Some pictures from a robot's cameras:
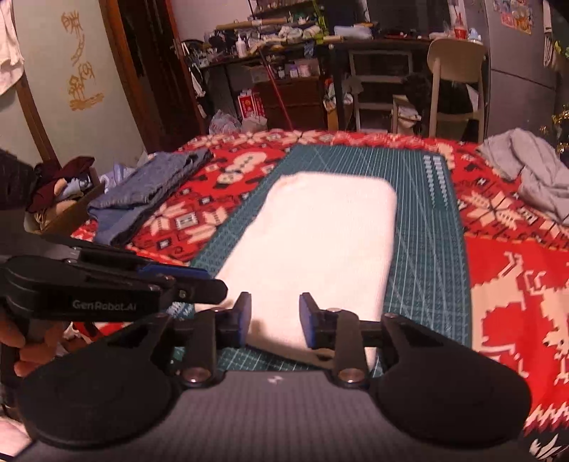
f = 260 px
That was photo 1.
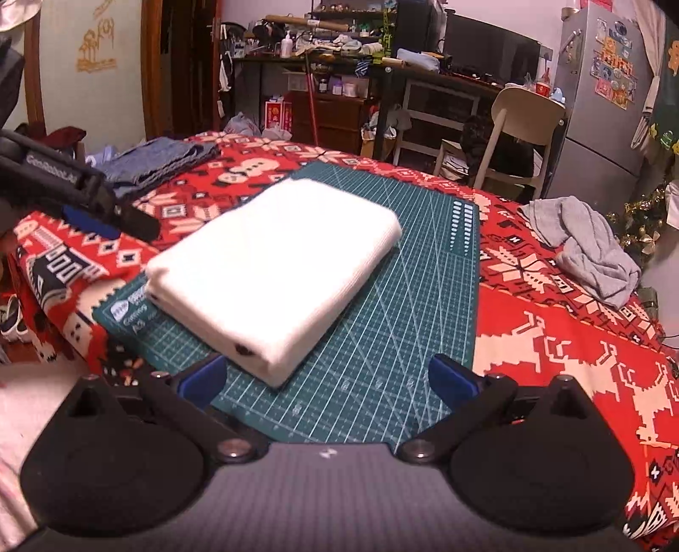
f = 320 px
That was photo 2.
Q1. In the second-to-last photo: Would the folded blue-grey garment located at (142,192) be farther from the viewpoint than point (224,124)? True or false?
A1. false

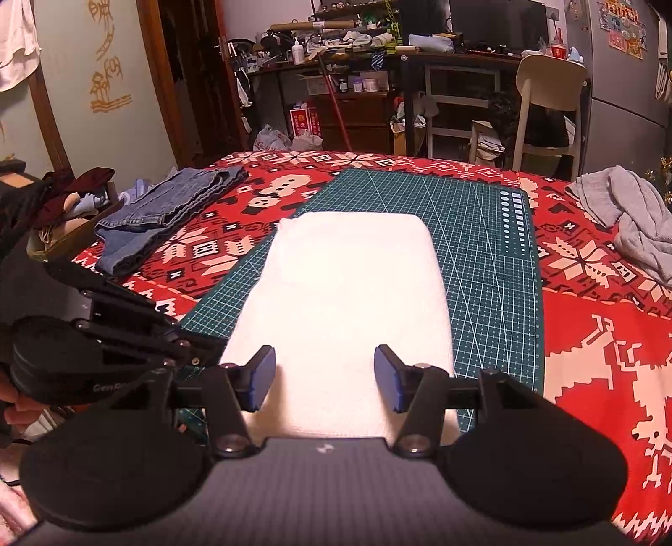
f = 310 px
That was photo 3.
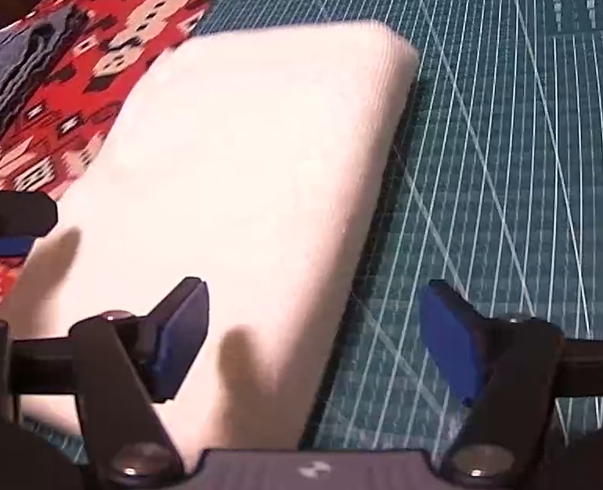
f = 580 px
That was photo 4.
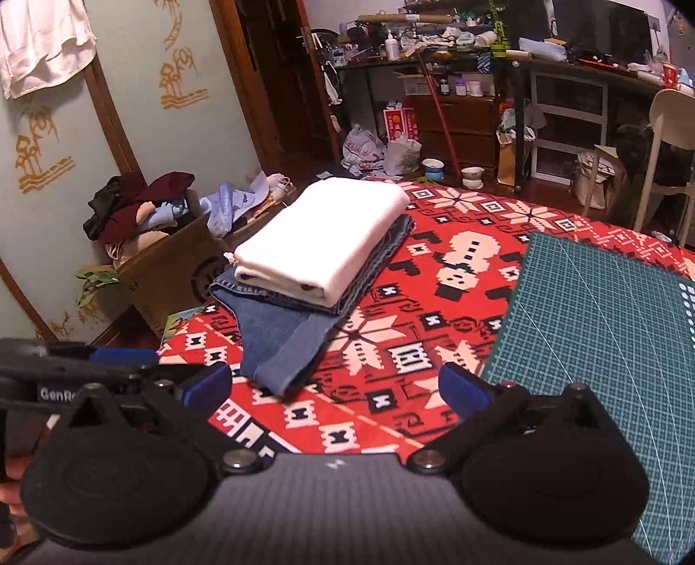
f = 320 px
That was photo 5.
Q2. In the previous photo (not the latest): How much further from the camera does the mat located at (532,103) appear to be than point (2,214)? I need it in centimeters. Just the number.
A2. 3.9

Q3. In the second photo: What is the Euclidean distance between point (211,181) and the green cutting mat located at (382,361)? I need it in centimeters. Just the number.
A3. 37.5

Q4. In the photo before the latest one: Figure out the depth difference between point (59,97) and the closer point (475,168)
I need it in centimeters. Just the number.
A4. 20.6

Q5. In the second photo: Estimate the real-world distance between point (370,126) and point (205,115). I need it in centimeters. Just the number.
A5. 128.2

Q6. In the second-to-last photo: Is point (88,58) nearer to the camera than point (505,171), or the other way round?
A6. point (505,171)

